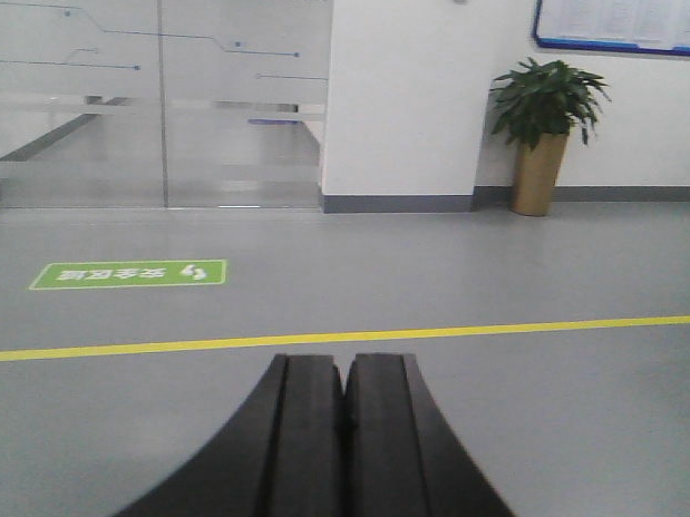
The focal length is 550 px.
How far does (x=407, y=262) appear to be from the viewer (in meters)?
2.620

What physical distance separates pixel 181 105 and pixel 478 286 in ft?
6.048

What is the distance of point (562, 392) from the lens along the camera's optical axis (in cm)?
173.6

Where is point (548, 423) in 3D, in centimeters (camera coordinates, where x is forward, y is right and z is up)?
(159.2, 57.5, -46.6)

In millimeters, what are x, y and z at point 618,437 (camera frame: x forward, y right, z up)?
(1559, 751, -491)

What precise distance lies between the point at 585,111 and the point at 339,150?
1.456 meters

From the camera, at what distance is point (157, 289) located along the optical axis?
2212 millimetres

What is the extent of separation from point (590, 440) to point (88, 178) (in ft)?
8.972

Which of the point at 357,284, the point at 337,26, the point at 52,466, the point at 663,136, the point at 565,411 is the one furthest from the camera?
the point at 663,136

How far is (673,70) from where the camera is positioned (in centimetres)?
349.9

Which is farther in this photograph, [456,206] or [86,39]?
[456,206]

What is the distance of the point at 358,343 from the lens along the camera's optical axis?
1918 millimetres

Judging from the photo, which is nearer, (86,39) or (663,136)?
(86,39)

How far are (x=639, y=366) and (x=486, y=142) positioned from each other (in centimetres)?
183.0

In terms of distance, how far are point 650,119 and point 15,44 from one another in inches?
148.38

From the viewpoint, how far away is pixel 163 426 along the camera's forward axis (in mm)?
1474

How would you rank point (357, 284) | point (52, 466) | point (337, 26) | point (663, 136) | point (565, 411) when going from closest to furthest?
point (52, 466), point (565, 411), point (357, 284), point (337, 26), point (663, 136)

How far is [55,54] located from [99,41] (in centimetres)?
23.6

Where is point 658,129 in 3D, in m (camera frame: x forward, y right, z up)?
(3.635, 2.059, 0.849)

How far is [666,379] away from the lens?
183.7cm

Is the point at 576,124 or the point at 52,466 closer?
the point at 52,466

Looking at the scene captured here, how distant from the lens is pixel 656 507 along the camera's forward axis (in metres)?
1.333

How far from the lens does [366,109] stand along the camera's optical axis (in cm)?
308.3
